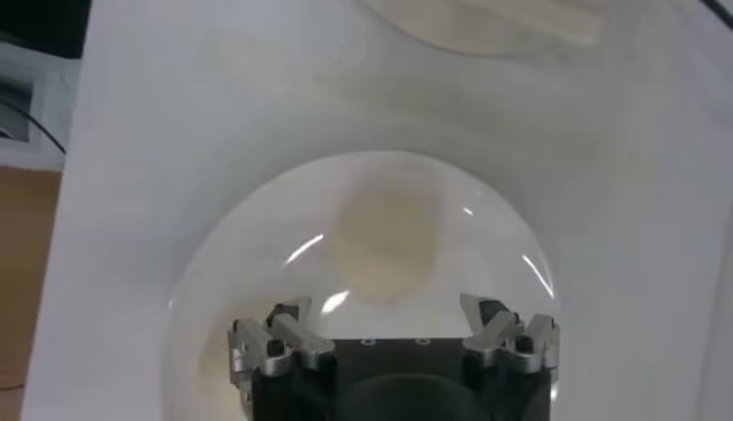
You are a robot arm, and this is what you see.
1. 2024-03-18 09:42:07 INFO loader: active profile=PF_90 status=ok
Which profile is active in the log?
The active profile is PF_90.
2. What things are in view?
A round plate, a table, a two-fingered gripper, some cables and part of a pale round object at the top are in view.
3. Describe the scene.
A black and silver gripper is held over a shiny, round white plate on a pale table. Blurry, pale beige patches show on the plate, and part of another light-coloured round object is at the top. Dark cables and a brown surface are visible near the left edge.
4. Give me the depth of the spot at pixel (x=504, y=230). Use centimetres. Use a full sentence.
Relative to the camera, the spot at pixel (x=504, y=230) sits at a depth of 31.2 centimeters.
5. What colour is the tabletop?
White
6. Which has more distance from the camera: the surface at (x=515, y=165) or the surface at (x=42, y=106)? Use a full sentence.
Of the surface at (x=42, y=106) and the surface at (x=515, y=165), the more remote from the camera is the surface at (x=42, y=106).
